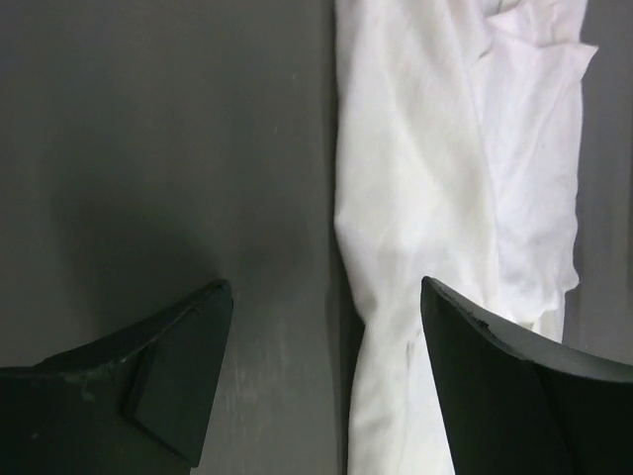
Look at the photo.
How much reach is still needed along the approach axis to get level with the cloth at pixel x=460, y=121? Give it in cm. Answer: Approximately 9.4 centimetres.
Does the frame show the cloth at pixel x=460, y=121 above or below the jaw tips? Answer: Above.
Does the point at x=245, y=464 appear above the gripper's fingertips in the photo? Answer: No.
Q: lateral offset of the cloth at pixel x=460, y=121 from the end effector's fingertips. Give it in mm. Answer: Right: 70 millimetres.
